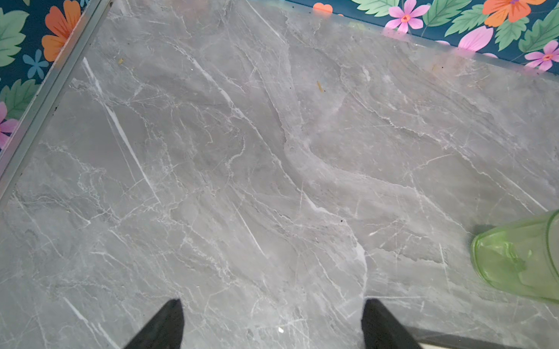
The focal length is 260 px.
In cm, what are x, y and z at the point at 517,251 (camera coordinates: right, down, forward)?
(22.6, 6.8, 24.9)

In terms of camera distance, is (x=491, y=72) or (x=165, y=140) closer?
(x=165, y=140)

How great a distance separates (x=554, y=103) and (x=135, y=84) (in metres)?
0.616

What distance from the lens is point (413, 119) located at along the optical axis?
360 millimetres

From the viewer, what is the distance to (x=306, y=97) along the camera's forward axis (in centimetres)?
34.6

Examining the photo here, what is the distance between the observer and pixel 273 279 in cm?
27.3

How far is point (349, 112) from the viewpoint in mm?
349

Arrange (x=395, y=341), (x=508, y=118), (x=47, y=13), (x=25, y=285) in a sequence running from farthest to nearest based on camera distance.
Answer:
(x=508, y=118)
(x=47, y=13)
(x=25, y=285)
(x=395, y=341)

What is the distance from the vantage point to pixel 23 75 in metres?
0.327

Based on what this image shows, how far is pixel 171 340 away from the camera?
0.084 meters

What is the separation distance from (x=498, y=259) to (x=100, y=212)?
418 millimetres

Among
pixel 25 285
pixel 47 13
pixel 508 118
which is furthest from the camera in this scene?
pixel 508 118

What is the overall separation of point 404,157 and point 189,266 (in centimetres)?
28.8

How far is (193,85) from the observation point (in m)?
0.329

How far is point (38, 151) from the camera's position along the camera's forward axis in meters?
0.278

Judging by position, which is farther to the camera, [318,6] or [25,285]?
[318,6]

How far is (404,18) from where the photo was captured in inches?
16.24

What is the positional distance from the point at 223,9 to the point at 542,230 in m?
0.442

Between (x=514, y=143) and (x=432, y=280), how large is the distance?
0.236 meters

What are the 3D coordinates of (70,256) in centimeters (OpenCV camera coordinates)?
(-20.7, 7.6, 25.4)

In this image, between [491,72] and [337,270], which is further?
[491,72]

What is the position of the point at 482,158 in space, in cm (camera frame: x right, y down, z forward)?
(27.7, -2.1, 35.6)

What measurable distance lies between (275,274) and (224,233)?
0.068 metres
